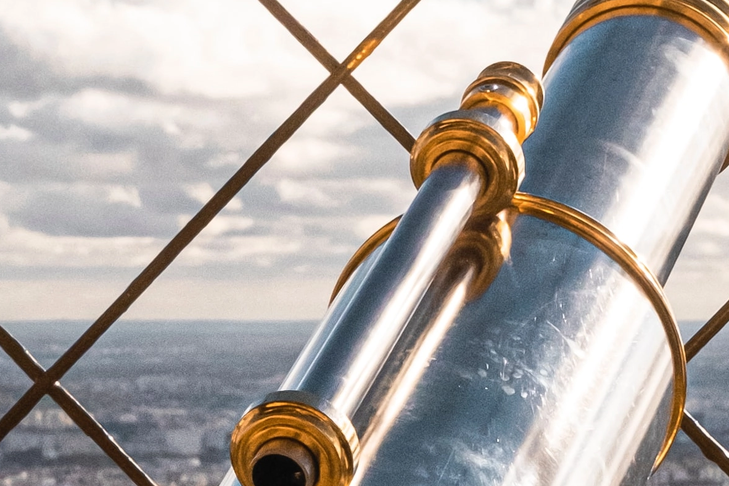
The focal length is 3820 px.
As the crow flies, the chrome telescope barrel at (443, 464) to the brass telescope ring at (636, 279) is 0.7 feet.
